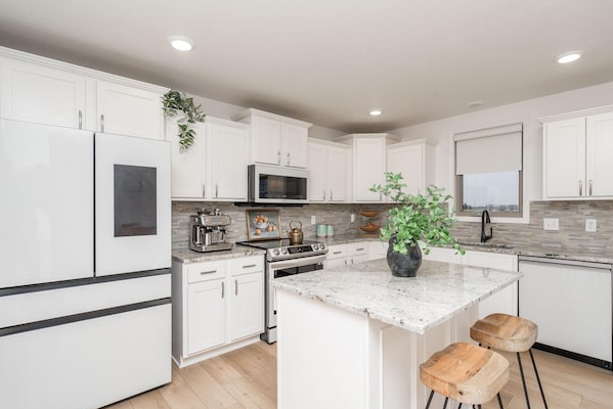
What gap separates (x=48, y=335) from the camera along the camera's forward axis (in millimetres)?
1958

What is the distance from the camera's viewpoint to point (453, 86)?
3.05m

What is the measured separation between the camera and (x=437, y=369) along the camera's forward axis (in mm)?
1323

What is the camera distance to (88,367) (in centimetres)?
208

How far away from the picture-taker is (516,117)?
11.7 ft

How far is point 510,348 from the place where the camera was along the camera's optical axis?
1.66 meters

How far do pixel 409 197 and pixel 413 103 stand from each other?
2114 millimetres

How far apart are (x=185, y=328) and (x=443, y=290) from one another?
2.09 m

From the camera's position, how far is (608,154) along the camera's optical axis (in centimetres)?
273

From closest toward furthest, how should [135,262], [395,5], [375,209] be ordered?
[395,5] → [135,262] → [375,209]

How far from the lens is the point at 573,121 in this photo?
9.50 ft

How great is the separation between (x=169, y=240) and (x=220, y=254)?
0.58 m

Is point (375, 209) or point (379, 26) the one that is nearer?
point (379, 26)

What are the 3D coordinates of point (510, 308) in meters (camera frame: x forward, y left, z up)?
(3.08, -1.97, -1.00)

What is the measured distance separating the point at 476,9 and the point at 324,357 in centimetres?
210

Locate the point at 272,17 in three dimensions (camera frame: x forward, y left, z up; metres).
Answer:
(1.93, 0.20, 1.13)

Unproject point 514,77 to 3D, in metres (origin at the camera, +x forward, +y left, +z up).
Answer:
(2.82, -1.85, 1.13)

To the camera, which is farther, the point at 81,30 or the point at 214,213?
the point at 214,213

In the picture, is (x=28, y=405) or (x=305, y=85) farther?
(x=305, y=85)

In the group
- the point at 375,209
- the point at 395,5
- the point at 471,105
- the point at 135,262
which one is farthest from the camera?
the point at 375,209

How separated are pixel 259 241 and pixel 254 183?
0.76m

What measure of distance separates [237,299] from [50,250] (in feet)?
4.92

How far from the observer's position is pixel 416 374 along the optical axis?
1.66 meters
